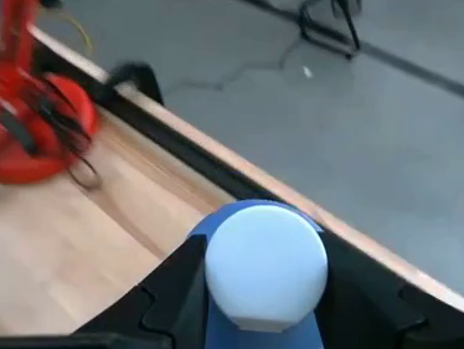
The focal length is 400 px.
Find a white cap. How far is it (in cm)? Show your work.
Pixel: (264, 251)
Edge pixels: (266, 205), (266, 330)
Size in the image = 330 − 205 = 125 px
Actual size ≈ 2.7 cm
Depth = focal length × actual size ÷ size in the image = 400 × 2.7 ÷ 125 = 8.6 cm
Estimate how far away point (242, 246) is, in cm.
8.8
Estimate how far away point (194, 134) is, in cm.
45.8
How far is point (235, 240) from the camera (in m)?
0.09
